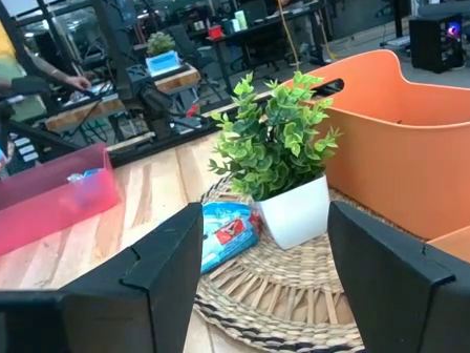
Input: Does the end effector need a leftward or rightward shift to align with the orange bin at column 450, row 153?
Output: Right.
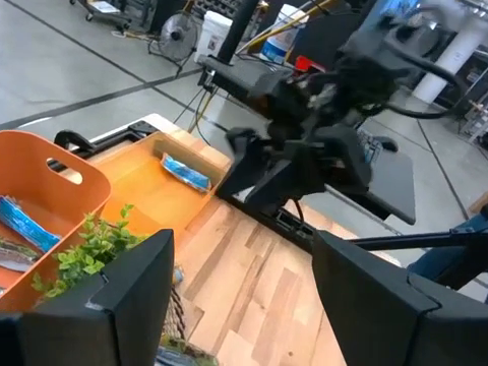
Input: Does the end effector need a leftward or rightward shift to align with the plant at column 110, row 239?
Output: Left.
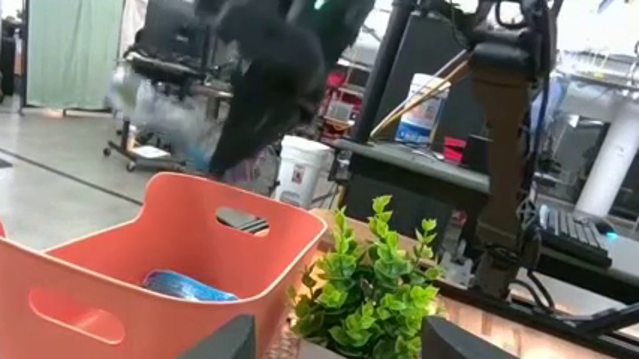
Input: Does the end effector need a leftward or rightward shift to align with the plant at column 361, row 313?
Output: Right.
